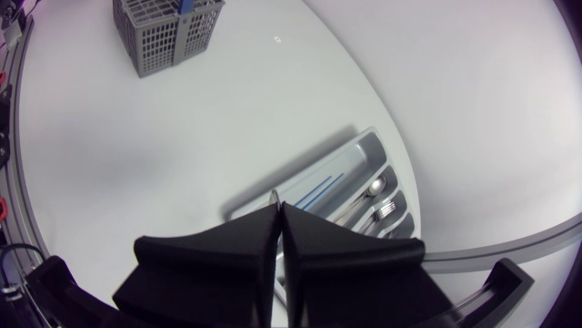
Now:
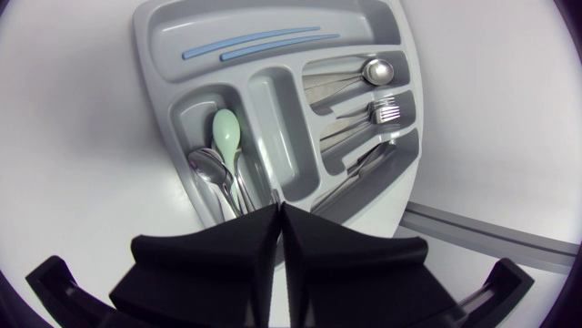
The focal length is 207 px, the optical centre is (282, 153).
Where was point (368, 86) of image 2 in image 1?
[369, 199]
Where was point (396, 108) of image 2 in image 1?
[392, 204]
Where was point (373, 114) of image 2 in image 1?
[376, 215]
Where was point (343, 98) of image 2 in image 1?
[357, 219]
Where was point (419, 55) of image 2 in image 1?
[404, 137]
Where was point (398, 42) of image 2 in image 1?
[385, 160]
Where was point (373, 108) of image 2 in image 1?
[375, 212]
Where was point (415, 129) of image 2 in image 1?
[408, 213]
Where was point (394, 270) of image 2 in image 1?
on the gripper
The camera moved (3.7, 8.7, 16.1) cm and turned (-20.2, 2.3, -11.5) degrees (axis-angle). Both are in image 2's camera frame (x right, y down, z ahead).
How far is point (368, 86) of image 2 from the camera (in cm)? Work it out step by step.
Match in image 1: (369, 199)
Lens distortion: too large to triangulate
Depth by eye ≈ 29.1 cm
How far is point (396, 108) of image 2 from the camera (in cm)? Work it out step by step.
Match in image 1: (392, 204)
Lens distortion: too large to triangulate
Depth by eye ≈ 31.2 cm
